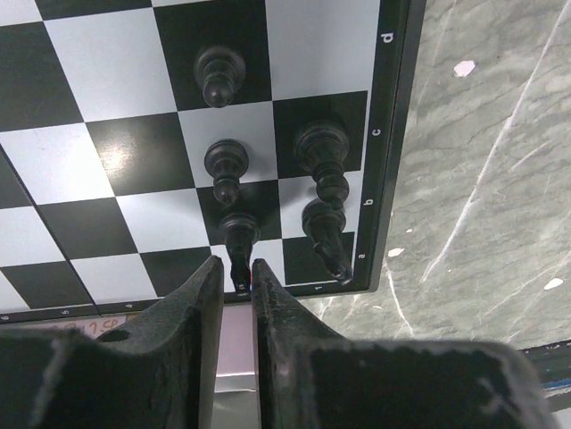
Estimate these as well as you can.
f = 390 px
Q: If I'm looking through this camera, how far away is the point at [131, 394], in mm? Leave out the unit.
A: 47
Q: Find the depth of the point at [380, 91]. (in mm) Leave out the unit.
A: 130
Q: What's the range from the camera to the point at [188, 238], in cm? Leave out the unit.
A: 16.2
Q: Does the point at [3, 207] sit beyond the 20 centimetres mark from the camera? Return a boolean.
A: False
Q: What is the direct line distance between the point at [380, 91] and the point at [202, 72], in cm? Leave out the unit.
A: 5.8
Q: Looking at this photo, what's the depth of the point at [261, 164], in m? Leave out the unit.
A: 0.142
